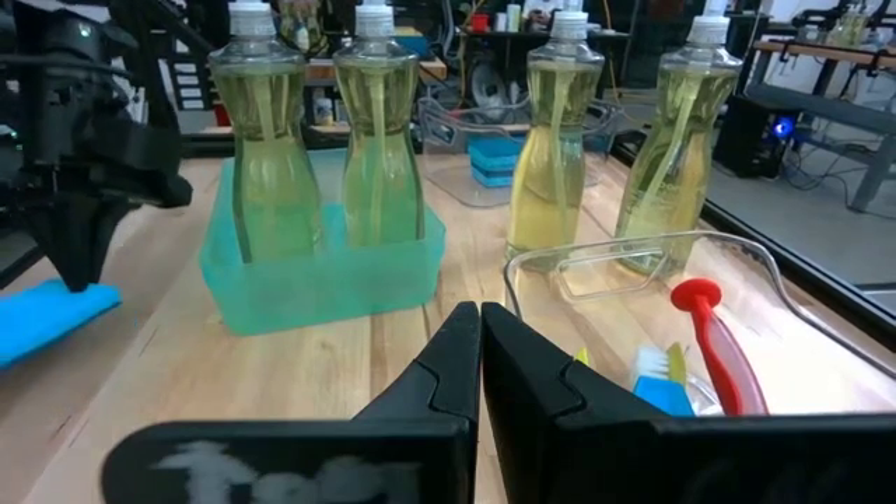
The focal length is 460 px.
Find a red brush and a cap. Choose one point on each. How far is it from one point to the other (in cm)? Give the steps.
Red brush: at (697, 293), depth ≈ 28.7 cm
Cap: at (244, 21), depth ≈ 29.2 cm
Gap across the image ≈ 33.8 cm
Depth gap = 29.2 − 28.7 = 0.5 cm
Straight-line distance = √(gap across the image² + depth gap²) = √(33.8² + 0.5²) = 33.8 cm
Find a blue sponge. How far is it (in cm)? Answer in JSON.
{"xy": [42, 312], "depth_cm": 29.8}
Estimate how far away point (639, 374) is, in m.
0.272
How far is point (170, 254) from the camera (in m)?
0.452
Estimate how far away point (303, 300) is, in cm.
34.9
